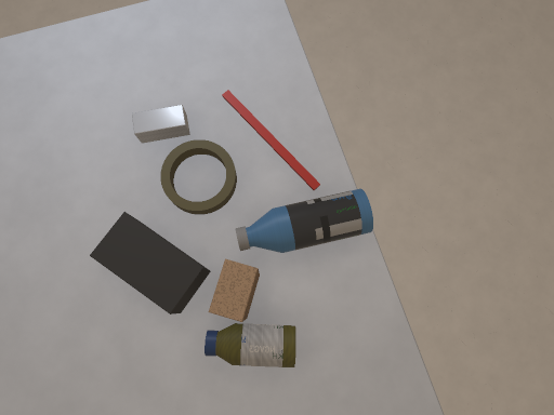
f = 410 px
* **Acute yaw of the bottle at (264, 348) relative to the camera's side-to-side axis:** 2 deg
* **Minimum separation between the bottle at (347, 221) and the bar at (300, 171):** 0.024 meters
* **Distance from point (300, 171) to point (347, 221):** 0.110 meters
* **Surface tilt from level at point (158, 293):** 0 deg
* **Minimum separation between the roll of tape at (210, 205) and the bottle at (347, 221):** 0.041 meters
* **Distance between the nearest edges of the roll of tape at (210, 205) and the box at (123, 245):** 0.044 meters
